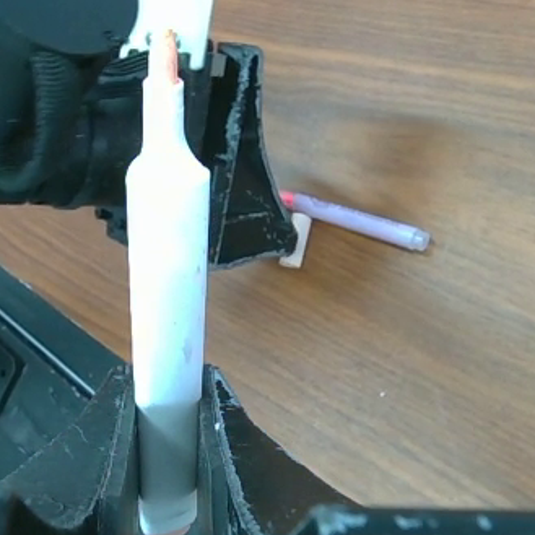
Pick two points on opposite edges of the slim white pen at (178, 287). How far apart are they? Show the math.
Physical size ~ 1.3 cm
Edge pixels: (130, 287), (205, 287)
Size in the image = 205 - 130 = 75 px
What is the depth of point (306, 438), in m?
0.349
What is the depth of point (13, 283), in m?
0.518
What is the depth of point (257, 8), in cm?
42.9
